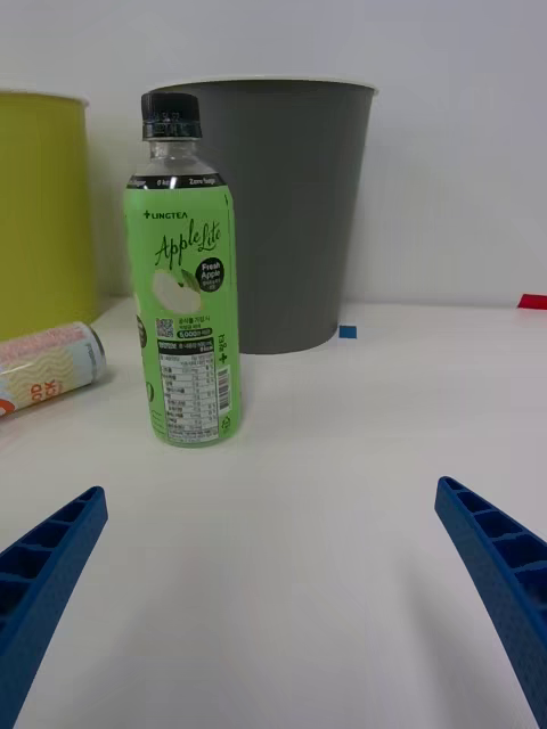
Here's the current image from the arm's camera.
Is the bottle near (179, 223) more likely than the black cap near (160, 115) to fit entirely within the robot hand?
Options: yes | no
no
Scanned at equal distance, which of the bottle near (179, 223) or the black cap near (160, 115) would fill fewer pixels of a time-of-flight sensor's image?
Options: the black cap | the bottle
the black cap
